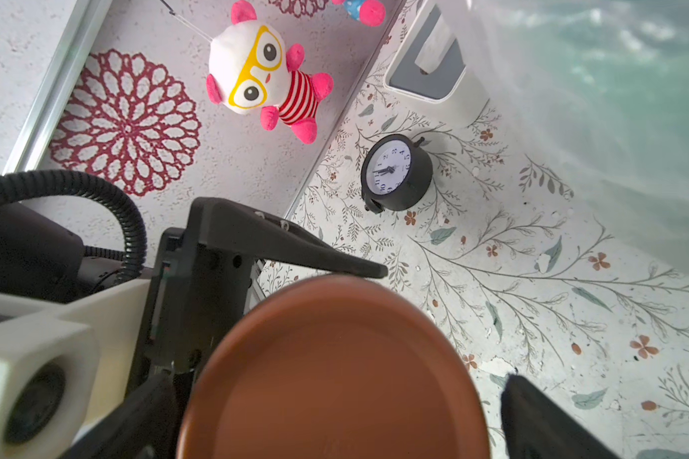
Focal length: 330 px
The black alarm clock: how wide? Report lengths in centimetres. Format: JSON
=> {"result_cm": 9.3}
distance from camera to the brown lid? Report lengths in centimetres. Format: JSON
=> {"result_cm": 8.3}
